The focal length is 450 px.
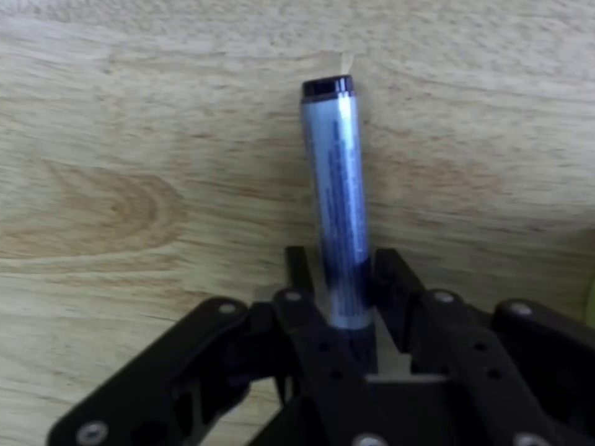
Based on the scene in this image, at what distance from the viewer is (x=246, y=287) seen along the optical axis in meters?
0.18

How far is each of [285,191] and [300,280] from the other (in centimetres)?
4.4

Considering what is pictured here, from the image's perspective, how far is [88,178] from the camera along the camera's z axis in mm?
171

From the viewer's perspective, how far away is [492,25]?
15.7 cm

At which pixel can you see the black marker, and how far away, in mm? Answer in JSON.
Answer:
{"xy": [338, 173], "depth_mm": 150}

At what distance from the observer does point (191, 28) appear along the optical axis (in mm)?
157

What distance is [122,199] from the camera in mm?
173

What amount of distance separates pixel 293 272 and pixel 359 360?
50 millimetres

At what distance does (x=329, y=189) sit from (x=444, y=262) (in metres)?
0.06

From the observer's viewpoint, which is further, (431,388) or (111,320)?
(111,320)

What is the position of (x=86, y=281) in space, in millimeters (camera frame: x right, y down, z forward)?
(-88, 24, 182)

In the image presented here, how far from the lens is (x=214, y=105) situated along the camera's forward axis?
164 mm

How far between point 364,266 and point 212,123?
75 millimetres

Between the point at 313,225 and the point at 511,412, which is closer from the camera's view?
the point at 511,412

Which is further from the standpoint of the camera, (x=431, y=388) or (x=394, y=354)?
(x=394, y=354)

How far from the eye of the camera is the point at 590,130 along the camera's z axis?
0.17 m

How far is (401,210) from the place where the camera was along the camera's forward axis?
17.4cm

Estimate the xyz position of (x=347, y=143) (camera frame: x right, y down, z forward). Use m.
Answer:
(0.016, -0.026, 0.148)
